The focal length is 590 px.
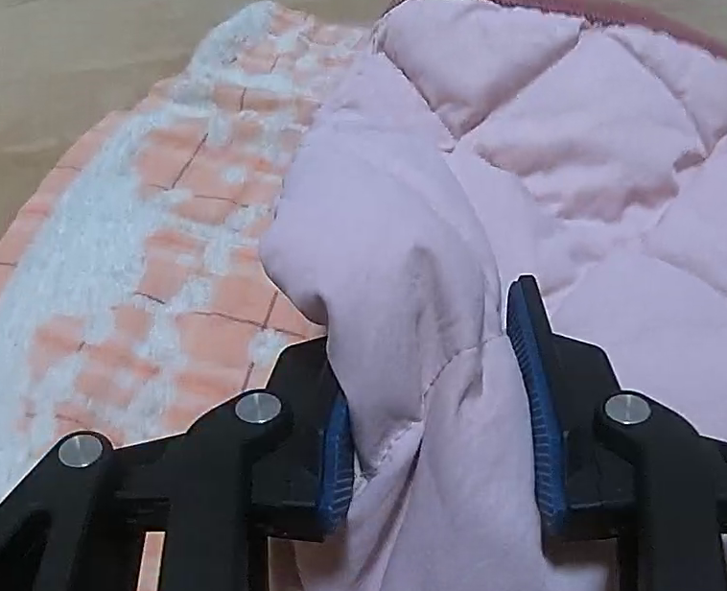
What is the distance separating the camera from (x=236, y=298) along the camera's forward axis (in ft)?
0.868

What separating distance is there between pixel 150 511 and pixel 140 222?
23.9 cm

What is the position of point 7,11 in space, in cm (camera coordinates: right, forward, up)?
(-37.0, 46.1, 25.3)

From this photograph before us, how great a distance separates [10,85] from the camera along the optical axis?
1.218ft

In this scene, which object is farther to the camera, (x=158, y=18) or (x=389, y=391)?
(x=158, y=18)

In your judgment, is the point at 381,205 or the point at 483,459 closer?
the point at 483,459

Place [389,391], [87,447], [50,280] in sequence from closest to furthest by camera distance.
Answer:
[87,447]
[389,391]
[50,280]

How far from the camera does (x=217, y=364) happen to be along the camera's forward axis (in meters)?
0.241

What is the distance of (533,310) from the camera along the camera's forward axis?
10.8cm

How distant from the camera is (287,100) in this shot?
0.361 m

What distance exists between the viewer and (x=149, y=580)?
0.159 meters

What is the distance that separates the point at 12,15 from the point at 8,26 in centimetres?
2.6

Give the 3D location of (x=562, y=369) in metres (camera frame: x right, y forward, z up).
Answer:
(0.032, 0.093, -0.013)

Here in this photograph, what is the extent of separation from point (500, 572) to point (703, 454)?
0.035m

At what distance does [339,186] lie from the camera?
0.119 meters

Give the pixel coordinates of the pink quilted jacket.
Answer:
(681, 198)

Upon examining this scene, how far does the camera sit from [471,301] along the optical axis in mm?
110
